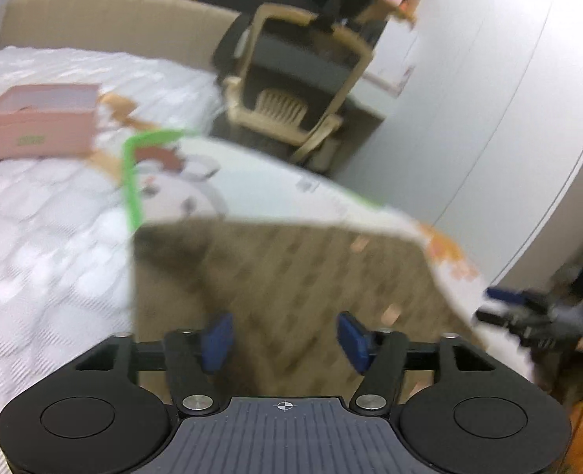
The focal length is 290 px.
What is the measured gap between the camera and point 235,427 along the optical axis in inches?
2.00

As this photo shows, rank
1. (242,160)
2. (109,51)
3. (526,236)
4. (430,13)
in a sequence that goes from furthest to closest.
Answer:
(430,13) → (109,51) → (526,236) → (242,160)

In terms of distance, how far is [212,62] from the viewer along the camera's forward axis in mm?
931

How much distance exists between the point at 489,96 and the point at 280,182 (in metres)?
1.029

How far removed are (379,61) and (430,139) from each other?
26.65 inches

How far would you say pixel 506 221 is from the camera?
77.6cm

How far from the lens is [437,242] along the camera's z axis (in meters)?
0.521

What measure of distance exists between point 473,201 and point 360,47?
2.267 ft

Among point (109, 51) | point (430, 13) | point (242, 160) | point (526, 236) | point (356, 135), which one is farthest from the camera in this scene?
point (356, 135)

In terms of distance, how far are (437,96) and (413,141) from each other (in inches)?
10.58

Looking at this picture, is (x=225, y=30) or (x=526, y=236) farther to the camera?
(x=225, y=30)

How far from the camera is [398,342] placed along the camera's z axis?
0.089 m

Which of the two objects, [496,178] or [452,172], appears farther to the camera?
[452,172]

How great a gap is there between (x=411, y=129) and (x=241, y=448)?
1.569 meters

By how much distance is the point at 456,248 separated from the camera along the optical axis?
556 millimetres

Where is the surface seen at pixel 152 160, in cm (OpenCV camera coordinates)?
(-17.9, -10.0, 34.1)

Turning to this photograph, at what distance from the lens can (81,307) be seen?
169mm

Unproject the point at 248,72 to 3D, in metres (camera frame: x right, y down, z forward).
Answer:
(-0.163, -0.639, 1.005)

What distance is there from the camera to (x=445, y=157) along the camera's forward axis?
1.101 meters

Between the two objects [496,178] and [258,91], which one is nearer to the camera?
[496,178]

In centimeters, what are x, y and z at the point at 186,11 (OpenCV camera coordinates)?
(-47.8, -105.5, 100.2)

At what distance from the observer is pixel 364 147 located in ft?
5.844

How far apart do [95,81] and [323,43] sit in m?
0.759
